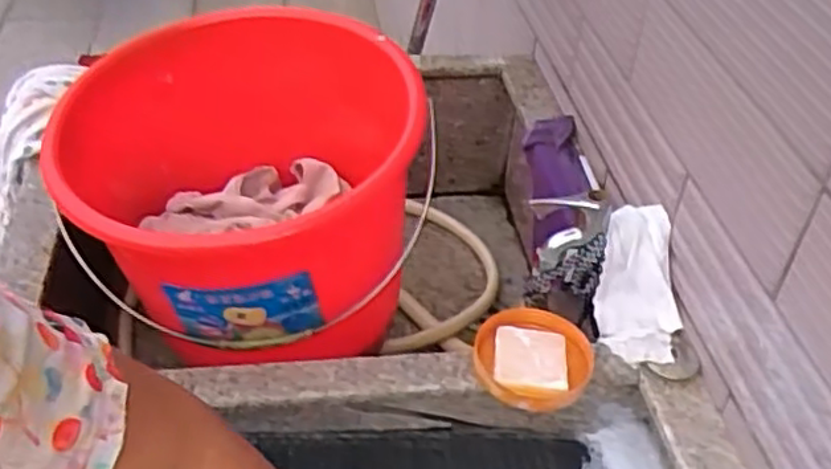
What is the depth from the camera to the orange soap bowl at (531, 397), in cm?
68.3
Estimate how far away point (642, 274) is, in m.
0.699
